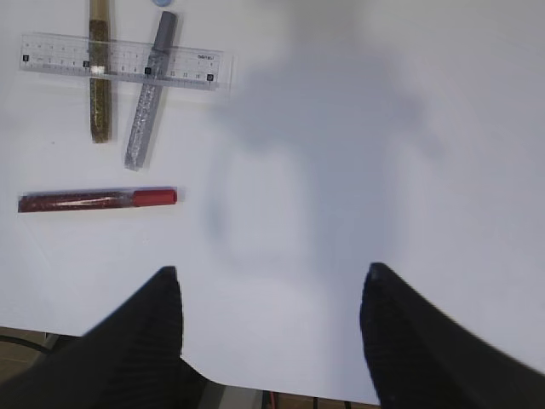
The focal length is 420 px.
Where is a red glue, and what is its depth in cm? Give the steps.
Position in the image: (98, 198)
Edges: (17, 203), (177, 195)
Size in the image = √((177 − 17)² + (203 − 195)²) = 160 px
Physical size ≈ 13.1 cm
Distance = focal length × physical size / size in the image = 420 × 13.1 / 160 = 34.4 cm
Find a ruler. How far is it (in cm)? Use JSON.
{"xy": [124, 60], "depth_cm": 34.4}
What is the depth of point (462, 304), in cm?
34.9
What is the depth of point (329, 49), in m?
0.346
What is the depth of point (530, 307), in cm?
34.7
